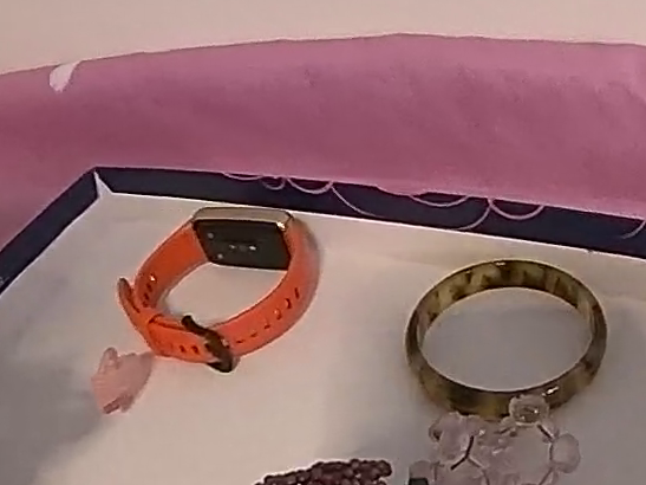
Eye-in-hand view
<question>Should someone behind the camera, looking the same way, grab the orange watch with their left or right hand to avoid reaching across their body?</question>
<answer>left</answer>
<question>Pushing the orange watch from its right side in the image, would it travel toward the middle or the edge of the photo?</question>
<answer>the edge</answer>
